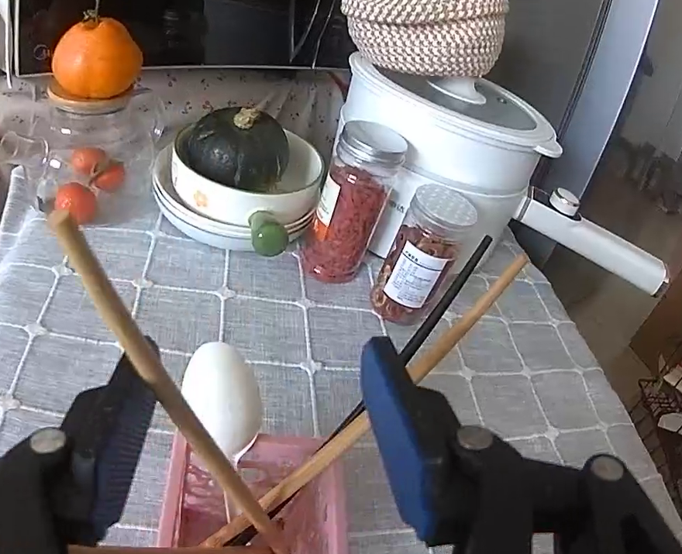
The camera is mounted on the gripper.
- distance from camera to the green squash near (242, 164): 41.3cm.
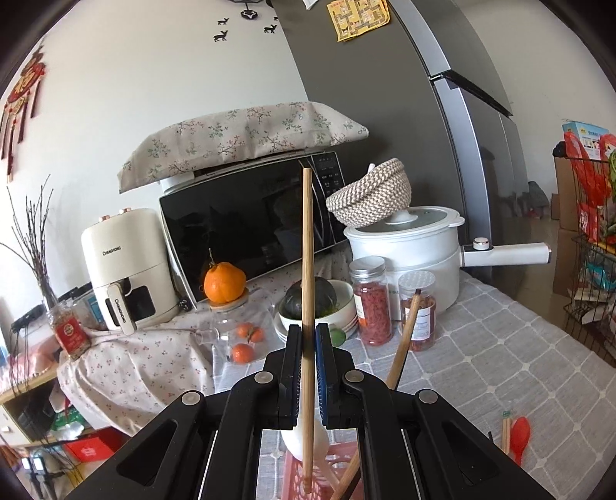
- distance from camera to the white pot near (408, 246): 34.6cm.
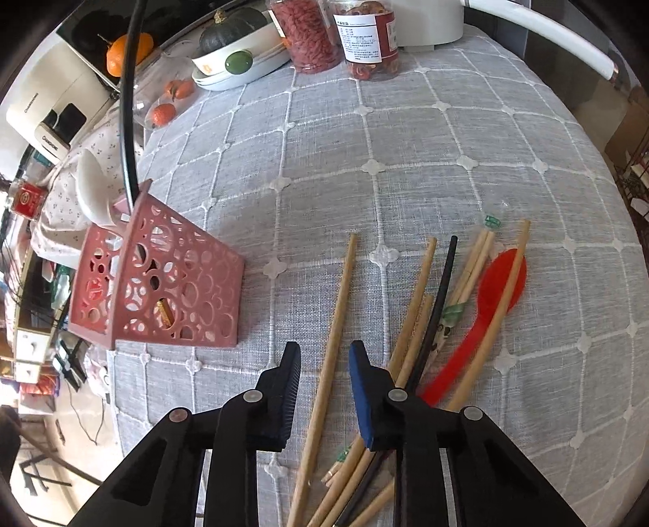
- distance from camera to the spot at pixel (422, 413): 6.5cm.
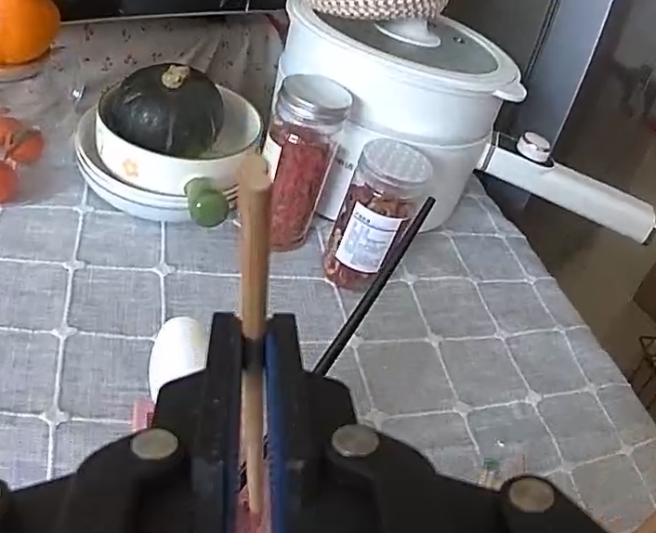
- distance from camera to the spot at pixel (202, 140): 46.3cm.
